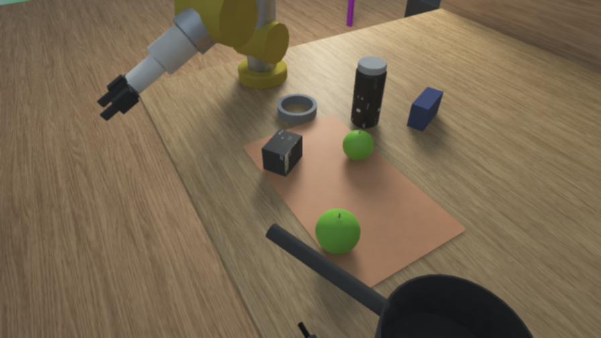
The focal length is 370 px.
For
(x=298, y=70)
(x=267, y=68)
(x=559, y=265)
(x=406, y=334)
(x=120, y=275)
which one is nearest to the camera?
(x=406, y=334)

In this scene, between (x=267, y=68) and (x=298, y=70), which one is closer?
(x=267, y=68)

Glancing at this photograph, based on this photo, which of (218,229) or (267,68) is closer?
(218,229)

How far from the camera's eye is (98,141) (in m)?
2.11

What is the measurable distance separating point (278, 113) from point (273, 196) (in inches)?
10.40

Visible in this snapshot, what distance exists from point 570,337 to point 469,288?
0.18 metres

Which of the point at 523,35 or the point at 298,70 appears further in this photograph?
the point at 523,35

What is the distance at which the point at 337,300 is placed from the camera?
1.756 ft

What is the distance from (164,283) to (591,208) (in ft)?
4.51

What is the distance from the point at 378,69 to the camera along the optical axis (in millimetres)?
739

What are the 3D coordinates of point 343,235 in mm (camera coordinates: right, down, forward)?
(64, 98, 549)

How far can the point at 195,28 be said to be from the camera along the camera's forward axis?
63.2 cm

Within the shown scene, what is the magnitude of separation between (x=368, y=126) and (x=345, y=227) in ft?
1.13

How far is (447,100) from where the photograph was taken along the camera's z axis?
0.92 metres

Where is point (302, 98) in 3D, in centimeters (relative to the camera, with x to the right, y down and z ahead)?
(0.4, -17.3, 90.2)

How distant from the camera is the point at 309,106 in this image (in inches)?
35.57

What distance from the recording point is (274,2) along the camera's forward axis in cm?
87.4

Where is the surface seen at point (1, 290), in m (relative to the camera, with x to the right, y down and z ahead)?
(-1.163, 0.470, 1.434)

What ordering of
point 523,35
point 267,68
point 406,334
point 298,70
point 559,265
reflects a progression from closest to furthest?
point 406,334
point 559,265
point 267,68
point 298,70
point 523,35

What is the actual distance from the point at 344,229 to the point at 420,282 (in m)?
0.13

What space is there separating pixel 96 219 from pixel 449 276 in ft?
5.47

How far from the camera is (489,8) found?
123.6 cm

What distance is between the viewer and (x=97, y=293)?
1423 mm
